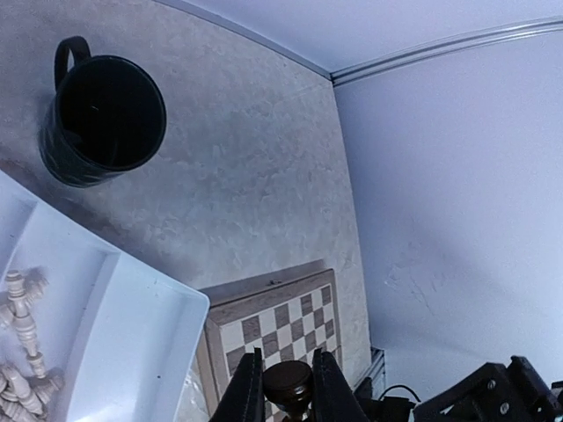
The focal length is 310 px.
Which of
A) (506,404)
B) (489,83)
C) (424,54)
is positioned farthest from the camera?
(424,54)

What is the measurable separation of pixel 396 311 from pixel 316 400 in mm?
755

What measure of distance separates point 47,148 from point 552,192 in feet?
2.669

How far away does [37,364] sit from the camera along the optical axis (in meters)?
0.168

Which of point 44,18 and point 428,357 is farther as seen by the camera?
point 428,357

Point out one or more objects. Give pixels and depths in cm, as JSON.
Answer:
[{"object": "board", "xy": [264, 321], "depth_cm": 37.1}]

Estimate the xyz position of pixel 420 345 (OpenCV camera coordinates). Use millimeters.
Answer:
(354, 347, 699)

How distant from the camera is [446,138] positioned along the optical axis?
2.054 feet

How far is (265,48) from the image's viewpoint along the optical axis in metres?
0.488

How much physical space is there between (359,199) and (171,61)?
56.9 centimetres

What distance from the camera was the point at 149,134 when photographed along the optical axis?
0.224 metres

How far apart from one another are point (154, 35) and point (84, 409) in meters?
0.401

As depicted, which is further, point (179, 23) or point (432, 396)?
point (432, 396)

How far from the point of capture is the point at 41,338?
0.602 feet

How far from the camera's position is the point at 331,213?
23.56 inches

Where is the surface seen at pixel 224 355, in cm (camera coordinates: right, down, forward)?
(-6.4, 15.8, 31.2)

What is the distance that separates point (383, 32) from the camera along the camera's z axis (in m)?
0.541

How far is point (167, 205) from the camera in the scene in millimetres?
311
